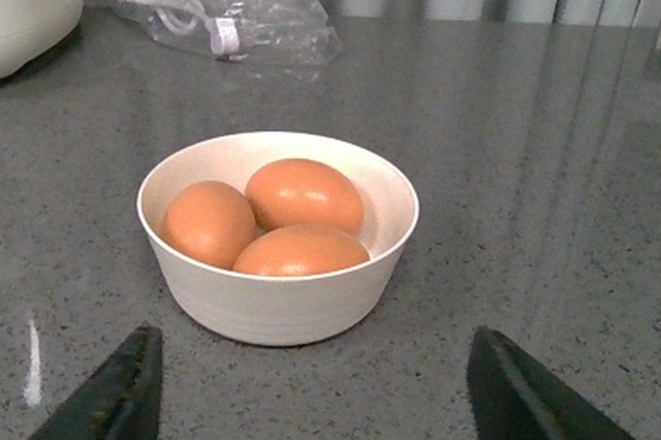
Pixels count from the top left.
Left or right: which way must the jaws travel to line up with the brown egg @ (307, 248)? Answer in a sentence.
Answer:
To grasp the brown egg @ (307, 248), the jaws have to slide right.
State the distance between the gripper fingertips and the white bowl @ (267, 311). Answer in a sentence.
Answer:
Right now, the white bowl is 0.151 metres from the gripper tips.
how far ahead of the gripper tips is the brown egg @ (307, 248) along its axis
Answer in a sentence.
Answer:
Moving straight along its axis, the tool tip reaches the level of the brown egg @ (307, 248) after 0.138 metres.
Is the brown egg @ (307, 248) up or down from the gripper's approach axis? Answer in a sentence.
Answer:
To aim directly at the brown egg @ (307, 248), the end effector must shift, in its own frame, down.
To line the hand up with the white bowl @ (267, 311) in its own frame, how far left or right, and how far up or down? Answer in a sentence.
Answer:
The in-plane displacement from the gripper axis to the white bowl @ (267, 311) amounts to 0.002 metres to the left and 0.092 metres down.
